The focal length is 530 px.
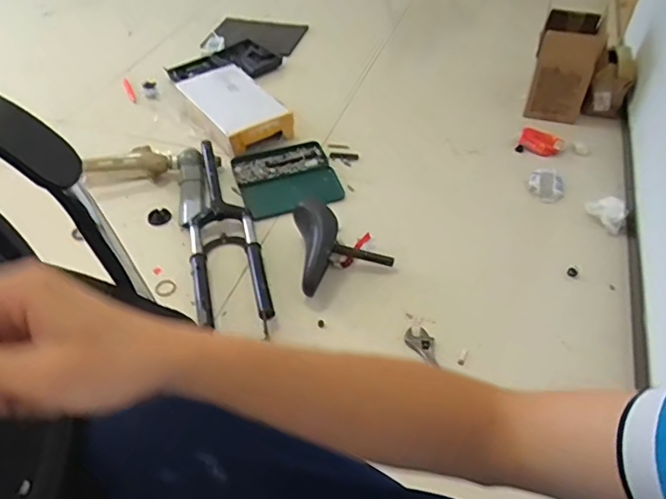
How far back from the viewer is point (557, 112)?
145.9 centimetres

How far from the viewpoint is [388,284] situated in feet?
3.749

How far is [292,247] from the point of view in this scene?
1.185 m

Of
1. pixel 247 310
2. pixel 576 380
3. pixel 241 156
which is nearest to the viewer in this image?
pixel 576 380

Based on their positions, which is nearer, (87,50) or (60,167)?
(60,167)

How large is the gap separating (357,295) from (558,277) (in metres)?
0.428

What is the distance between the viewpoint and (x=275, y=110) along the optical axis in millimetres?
1525

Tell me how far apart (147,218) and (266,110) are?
0.476 metres

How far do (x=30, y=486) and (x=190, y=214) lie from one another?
35.12 inches

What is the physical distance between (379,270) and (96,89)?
118.7cm

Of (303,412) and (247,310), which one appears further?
(247,310)

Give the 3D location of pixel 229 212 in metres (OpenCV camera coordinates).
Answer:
(-0.244, -0.087, 1.244)

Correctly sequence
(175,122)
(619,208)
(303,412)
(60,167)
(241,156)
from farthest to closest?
(175,122)
(241,156)
(619,208)
(60,167)
(303,412)

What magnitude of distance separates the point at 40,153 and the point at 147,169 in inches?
37.38

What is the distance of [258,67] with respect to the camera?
6.003 feet

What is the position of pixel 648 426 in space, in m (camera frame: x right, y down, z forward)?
(0.166, 0.093, 0.279)

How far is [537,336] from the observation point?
99.0 cm

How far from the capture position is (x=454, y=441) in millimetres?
344

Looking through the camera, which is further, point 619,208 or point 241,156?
point 241,156

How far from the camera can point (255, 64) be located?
1.815 metres

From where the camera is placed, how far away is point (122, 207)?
4.380 ft

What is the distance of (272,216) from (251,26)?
968 mm

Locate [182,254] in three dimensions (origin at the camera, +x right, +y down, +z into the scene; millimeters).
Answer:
(-342, 10, 1206)
